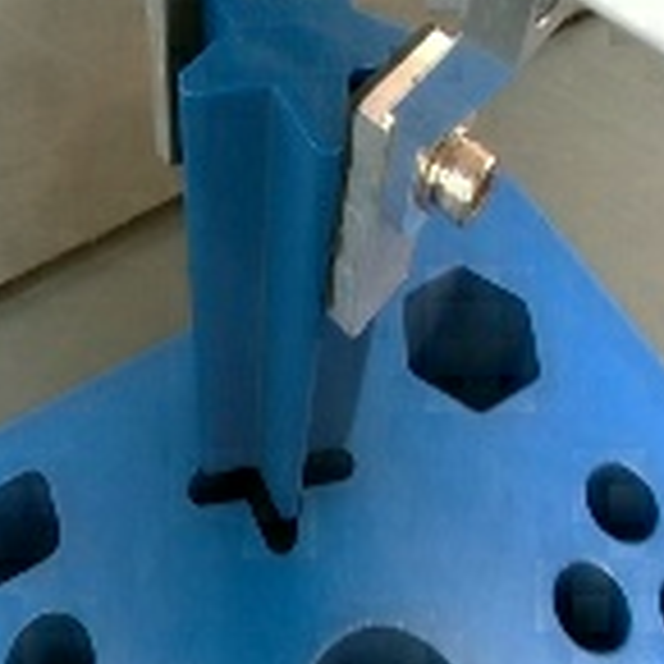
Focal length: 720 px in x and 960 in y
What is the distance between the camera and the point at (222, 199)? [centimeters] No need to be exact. 13 centimeters
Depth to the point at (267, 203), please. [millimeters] 132 millimeters
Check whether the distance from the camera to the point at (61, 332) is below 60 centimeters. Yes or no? yes
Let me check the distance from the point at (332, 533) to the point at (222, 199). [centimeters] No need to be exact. 9 centimeters
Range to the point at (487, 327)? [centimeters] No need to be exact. 25 centimeters
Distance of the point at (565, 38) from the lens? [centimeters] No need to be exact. 40 centimeters
